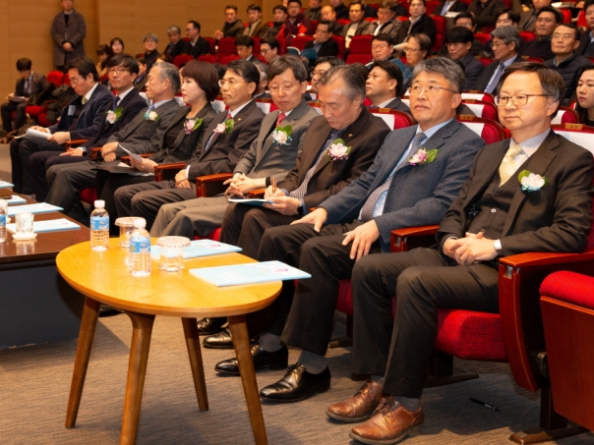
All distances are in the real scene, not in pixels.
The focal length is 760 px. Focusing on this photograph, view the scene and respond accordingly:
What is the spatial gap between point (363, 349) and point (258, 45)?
28.7 ft

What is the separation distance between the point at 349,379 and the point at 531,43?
5191 mm

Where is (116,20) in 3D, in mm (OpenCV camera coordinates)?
(-2842, -3191, 12034)

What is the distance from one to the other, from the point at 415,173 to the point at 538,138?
502mm

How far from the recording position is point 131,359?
2012 millimetres

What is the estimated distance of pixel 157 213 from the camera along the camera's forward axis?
3.95 m

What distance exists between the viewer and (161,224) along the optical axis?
3.79 metres

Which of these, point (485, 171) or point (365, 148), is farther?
point (365, 148)

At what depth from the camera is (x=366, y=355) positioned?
8.23 feet

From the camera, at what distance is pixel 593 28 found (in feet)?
21.7

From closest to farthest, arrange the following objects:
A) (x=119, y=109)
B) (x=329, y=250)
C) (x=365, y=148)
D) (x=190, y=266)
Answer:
1. (x=190, y=266)
2. (x=329, y=250)
3. (x=365, y=148)
4. (x=119, y=109)

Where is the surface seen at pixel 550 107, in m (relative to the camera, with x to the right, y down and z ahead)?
(0.86, -0.39, 2.59)

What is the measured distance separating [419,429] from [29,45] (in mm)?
10874

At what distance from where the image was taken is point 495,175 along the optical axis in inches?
105

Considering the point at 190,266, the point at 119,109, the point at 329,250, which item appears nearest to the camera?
the point at 190,266

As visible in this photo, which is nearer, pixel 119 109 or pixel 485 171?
pixel 485 171

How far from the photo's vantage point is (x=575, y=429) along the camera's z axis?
2393mm

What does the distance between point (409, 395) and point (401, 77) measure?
8.34ft

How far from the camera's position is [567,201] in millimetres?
2401

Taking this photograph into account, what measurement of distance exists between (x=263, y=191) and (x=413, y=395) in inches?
59.0

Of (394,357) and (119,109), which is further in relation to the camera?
(119,109)

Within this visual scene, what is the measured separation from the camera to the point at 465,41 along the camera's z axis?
696cm

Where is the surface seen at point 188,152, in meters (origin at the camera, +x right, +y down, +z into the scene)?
(-0.66, -0.42, 4.64)
